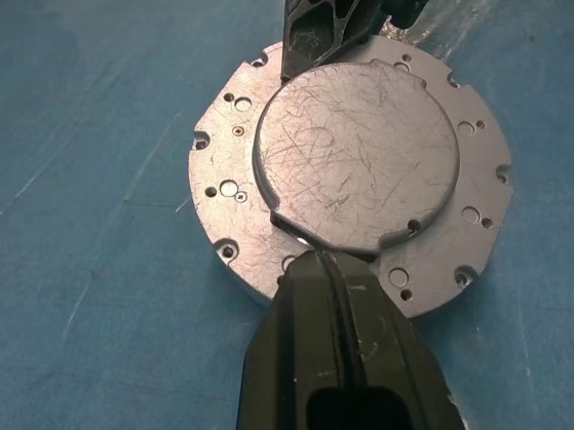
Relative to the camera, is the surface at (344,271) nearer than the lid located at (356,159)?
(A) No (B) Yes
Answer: B
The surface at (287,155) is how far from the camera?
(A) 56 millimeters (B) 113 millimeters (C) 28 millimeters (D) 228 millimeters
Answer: B
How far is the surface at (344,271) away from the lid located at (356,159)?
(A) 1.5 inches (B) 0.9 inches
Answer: A
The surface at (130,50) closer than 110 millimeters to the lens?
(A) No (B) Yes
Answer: A
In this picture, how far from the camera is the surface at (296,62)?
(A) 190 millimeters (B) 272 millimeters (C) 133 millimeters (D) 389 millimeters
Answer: C
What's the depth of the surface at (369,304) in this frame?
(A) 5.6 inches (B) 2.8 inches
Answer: B
